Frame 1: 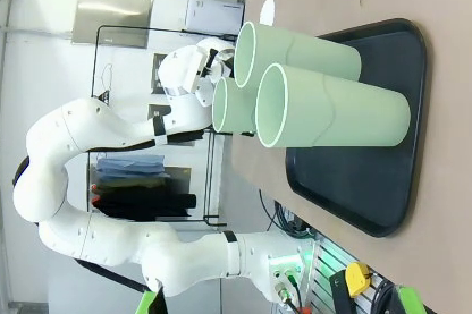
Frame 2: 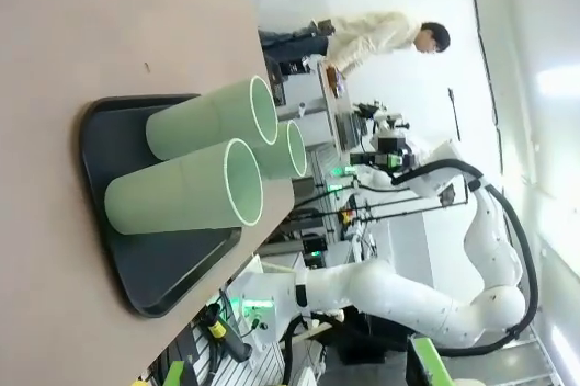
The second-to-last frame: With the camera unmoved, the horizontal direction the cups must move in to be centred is left.
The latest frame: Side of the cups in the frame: left.
